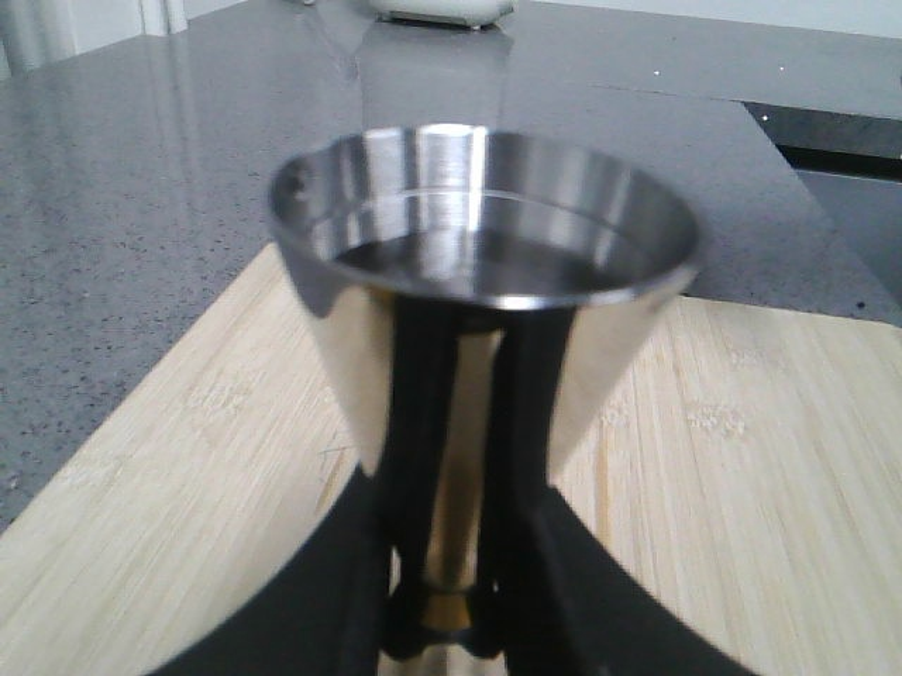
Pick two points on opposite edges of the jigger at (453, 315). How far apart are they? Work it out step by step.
True size ≈ 7.2 cm
Endpoints: (453, 126), (453, 644)
Size in pixels = 644 − 126 = 518 px
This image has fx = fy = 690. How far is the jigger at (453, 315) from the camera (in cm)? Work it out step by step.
Distance = focal length × true size ÷ size in pixels = 690 × 7.2 ÷ 518 = 9.6 cm
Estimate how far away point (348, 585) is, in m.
0.074
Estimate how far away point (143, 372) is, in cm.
25.8
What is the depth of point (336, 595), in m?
0.073
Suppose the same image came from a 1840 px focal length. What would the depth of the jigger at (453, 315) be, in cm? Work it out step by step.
Distance = focal length × true size ÷ size in pixels = 1840 × 7.2 ÷ 518 = 25.6 cm
